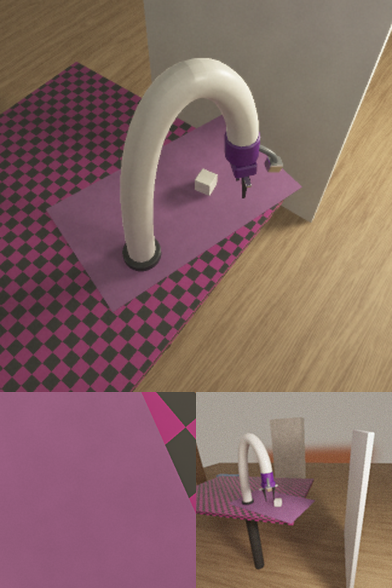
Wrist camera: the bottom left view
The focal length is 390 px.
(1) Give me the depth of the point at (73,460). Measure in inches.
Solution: 7.2 inches
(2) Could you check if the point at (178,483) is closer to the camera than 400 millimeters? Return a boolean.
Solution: true
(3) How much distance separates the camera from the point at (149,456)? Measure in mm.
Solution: 180 millimeters
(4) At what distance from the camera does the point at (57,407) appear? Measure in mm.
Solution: 178 millimeters
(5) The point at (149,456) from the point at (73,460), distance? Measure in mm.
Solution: 36 millimeters
